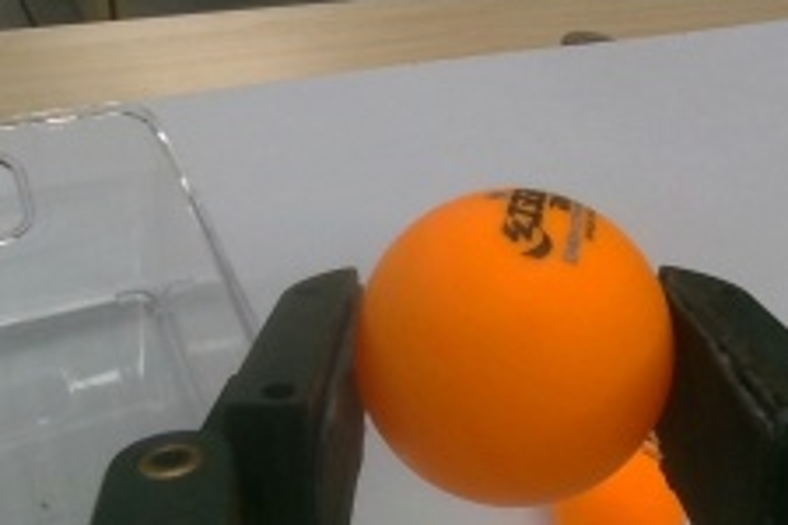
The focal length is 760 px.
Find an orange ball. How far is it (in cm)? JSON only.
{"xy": [513, 327], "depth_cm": 7.1}
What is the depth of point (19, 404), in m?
0.226
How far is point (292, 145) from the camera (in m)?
0.333
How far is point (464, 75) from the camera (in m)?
0.399
